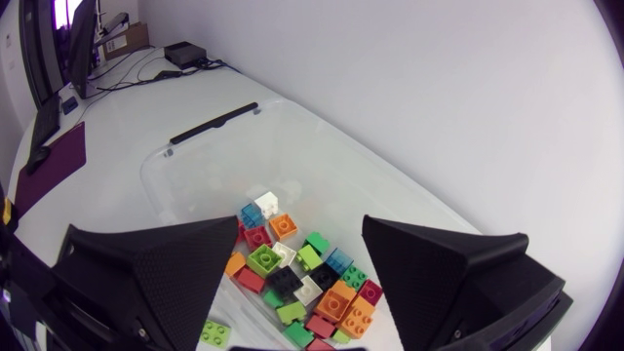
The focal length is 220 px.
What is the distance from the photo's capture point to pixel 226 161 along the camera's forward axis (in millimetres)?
244

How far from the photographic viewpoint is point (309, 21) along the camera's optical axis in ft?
1.50

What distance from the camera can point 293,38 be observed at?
513mm

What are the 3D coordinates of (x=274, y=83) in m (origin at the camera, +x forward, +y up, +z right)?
(0.643, 0.248, -0.088)

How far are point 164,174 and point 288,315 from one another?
205mm

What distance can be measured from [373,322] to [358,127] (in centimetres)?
41.7

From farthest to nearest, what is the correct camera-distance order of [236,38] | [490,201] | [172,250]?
[236,38], [490,201], [172,250]

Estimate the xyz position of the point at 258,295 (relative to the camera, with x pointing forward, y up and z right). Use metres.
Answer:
(0.246, -0.169, -0.057)

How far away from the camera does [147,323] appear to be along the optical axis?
40 mm

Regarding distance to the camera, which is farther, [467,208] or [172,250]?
[467,208]

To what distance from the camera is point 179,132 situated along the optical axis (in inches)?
18.00

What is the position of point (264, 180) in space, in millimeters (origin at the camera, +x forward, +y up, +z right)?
(318, -24, -56)

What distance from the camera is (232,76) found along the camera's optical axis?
2.261 feet

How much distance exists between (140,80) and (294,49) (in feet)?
1.97

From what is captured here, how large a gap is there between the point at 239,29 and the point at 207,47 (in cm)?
27.9

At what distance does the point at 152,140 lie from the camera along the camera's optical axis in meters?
0.42

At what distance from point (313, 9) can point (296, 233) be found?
1.582 ft

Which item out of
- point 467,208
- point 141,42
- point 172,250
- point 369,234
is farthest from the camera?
point 141,42

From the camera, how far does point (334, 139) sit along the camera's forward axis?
0.23 meters

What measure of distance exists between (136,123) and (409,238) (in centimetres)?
62.9

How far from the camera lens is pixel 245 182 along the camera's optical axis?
0.29 m

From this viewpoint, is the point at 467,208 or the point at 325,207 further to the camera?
the point at 467,208

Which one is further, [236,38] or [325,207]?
[236,38]
